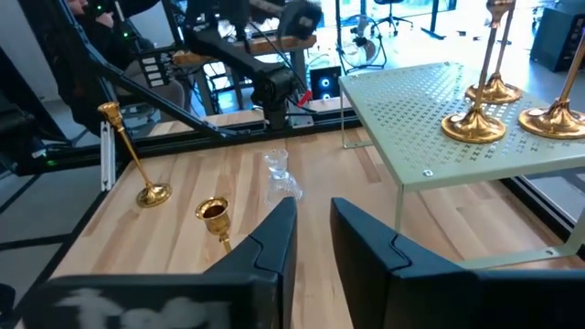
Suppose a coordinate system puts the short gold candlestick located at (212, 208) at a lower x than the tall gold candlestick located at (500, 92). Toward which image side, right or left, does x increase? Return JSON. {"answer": "right"}
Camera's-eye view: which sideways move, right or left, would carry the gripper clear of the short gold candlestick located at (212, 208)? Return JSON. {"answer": "right"}
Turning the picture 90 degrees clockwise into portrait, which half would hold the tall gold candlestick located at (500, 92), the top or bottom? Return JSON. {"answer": "bottom"}
